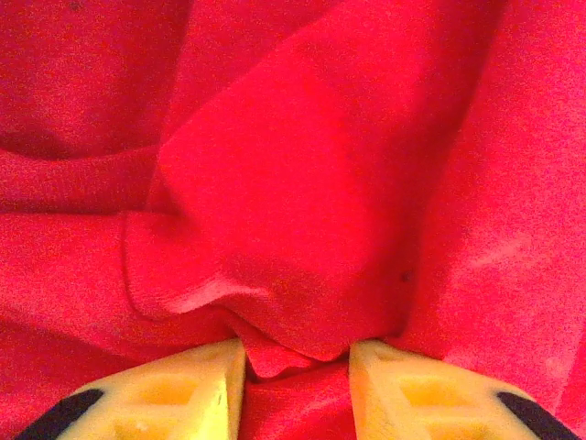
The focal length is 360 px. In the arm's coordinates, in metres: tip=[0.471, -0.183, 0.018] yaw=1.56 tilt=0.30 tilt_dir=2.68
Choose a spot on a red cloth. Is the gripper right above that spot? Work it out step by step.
Red cloth: pixel (304, 179)
Going straight down, the gripper lands at: (297, 332)
Offset right in the image ≈ 0.000 m
Offset up in the image ≈ 0.042 m
Image right, in the arm's axes = (cos(yaw), sin(yaw)) = (cos(1.56), sin(1.56)) = (0.011, 1.000)
Image up, in the arm's axes = (-sin(yaw), cos(yaw)) = (-1.000, 0.011)
Move = offset right × image right + offset up × image up = 0.000 × (0.011, 1.000) + 0.042 × (-1.000, 0.011) = (-0.042, 0.000) m
New position = tip + move = (0.471, -0.183) + (-0.042, 0.000) = (0.429, -0.183) m
Length of the move = √((-0.042)² + 0.000²) = 0.042 m
Lined up (within 0.02 m)? 0.042 ≥ 0.02, so no
